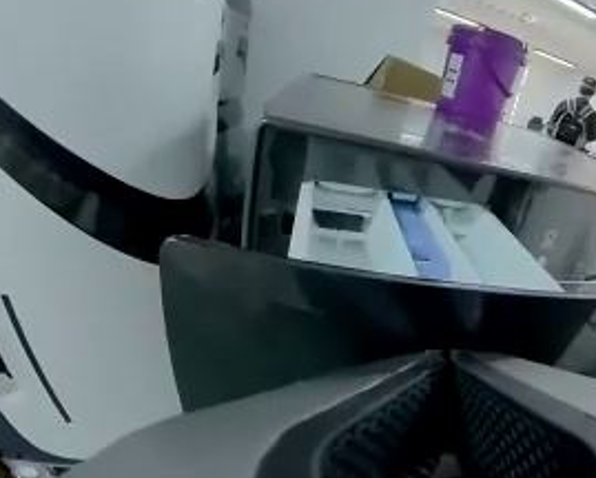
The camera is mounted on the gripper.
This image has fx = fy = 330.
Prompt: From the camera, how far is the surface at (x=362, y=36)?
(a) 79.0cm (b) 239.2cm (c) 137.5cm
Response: c

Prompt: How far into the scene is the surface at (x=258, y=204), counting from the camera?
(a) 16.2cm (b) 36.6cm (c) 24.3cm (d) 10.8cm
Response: c

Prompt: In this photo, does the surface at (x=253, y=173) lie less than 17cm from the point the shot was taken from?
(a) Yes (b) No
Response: b

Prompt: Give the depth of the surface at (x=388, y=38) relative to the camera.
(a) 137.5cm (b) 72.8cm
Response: a

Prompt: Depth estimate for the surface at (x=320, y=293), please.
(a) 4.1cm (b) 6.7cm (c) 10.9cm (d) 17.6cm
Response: c

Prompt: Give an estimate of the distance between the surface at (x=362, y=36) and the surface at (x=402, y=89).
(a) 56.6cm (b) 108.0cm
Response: a

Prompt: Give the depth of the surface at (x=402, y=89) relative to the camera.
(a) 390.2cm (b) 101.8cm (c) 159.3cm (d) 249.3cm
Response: b

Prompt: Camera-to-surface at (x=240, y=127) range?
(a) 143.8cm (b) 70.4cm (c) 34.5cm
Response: a

